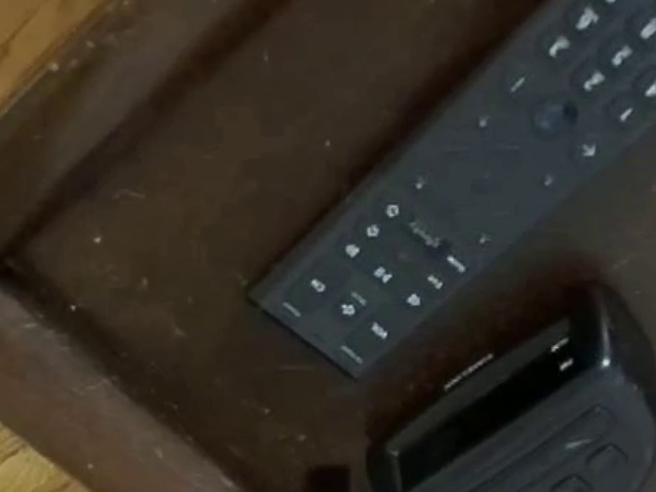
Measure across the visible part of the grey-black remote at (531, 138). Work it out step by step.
Actual span ≈ 4.4 cm
Opposite edges: (474, 73), (575, 188)
Span in pixels = sqrt((575 - 474)^2 + (188 - 73)^2) = 153 px
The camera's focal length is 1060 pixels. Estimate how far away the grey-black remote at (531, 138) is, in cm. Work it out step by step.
Distance from the camera = focal length * actual span / span in pixels = 1060 * 4.4 / 153 = 30.5 cm
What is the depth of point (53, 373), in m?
0.35
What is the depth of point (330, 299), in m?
0.33
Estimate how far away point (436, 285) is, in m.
0.32
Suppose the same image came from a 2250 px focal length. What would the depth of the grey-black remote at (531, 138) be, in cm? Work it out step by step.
Distance from the camera = focal length * actual span / span in pixels = 2250 * 4.4 / 153 = 64.7 cm
